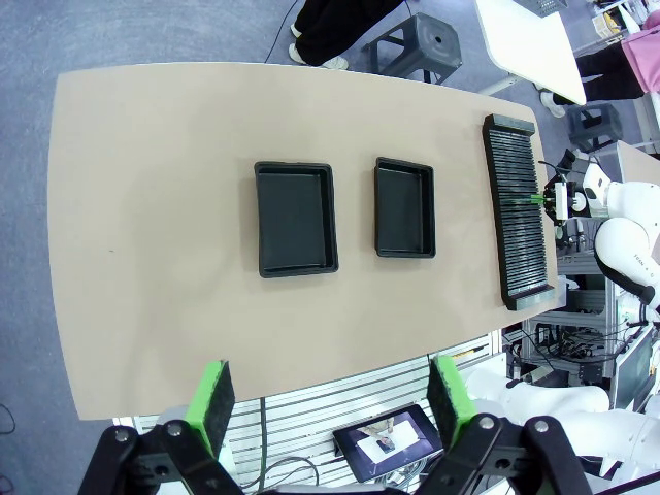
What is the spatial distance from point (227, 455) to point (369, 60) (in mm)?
1791

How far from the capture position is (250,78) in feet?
2.013

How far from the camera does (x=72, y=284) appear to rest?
48.7 cm

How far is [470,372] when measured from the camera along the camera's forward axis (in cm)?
96.0

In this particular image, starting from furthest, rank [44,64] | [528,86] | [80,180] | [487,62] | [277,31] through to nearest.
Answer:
[528,86], [487,62], [277,31], [44,64], [80,180]

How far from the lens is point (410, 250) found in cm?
73.7

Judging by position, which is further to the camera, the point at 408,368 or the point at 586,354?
the point at 586,354

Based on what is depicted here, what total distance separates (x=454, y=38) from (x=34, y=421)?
2505 millimetres

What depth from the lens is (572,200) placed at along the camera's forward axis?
0.652 metres

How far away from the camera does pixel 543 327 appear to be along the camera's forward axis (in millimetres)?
1925

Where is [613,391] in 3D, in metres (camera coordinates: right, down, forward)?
(1.358, 0.668, 1.323)

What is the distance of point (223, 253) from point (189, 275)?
6.7cm

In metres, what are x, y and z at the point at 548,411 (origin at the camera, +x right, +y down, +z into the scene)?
(0.509, 0.373, 0.708)

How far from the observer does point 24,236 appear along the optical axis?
108.5cm

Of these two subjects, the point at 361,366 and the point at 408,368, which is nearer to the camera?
the point at 361,366

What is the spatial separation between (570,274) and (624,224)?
155.5 cm

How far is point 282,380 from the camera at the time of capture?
623mm

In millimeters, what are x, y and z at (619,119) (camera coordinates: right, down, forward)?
(2423, -1119, 2290)

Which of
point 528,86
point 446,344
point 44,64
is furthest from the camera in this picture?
point 528,86

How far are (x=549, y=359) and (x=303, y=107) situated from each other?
194.3cm

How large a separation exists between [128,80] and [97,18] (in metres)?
1.210

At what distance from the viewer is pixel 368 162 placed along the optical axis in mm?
705

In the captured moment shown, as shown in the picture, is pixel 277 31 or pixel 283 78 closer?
pixel 283 78
